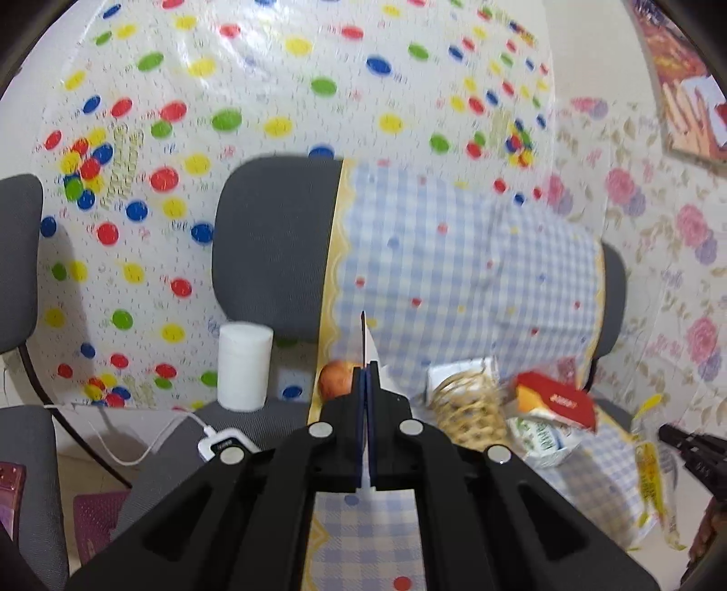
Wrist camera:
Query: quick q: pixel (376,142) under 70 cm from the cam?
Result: Yes.
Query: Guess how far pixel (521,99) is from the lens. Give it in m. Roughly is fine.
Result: Roughly 0.55 m.
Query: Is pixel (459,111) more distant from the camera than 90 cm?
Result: No.
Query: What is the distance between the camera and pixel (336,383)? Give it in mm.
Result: Roughly 366 mm.
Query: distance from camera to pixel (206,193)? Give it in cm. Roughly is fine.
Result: Roughly 39 cm.
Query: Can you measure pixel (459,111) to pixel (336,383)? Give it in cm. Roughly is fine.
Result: Roughly 63 cm.
